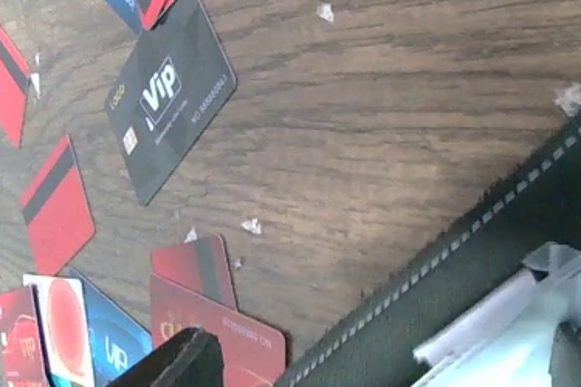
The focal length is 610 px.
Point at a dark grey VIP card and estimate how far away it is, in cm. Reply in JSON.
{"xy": [174, 82], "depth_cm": 22.4}
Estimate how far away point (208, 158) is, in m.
0.213
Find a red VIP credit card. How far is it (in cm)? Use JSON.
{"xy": [24, 358], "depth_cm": 35.7}
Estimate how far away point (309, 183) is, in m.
0.178
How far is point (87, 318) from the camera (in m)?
0.295
